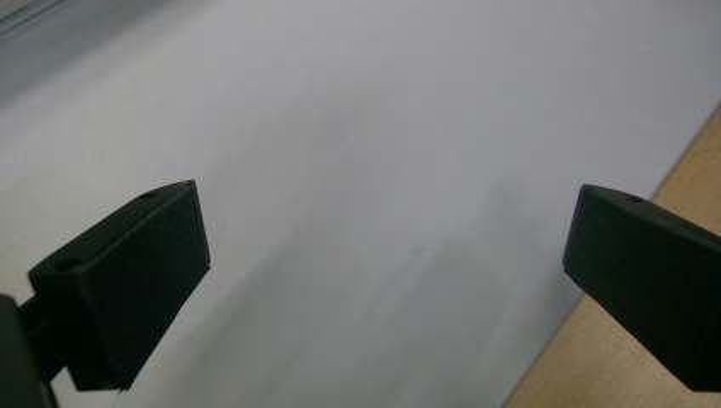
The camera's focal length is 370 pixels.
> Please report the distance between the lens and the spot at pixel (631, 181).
Approximately 5 in.
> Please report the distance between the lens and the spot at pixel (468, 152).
Approximately 5 in.
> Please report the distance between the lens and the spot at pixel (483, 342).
Approximately 4 in.
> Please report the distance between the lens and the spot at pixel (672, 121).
Approximately 5 in.
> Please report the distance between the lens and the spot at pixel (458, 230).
Approximately 5 in.
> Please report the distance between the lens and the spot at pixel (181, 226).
Approximately 3 in.
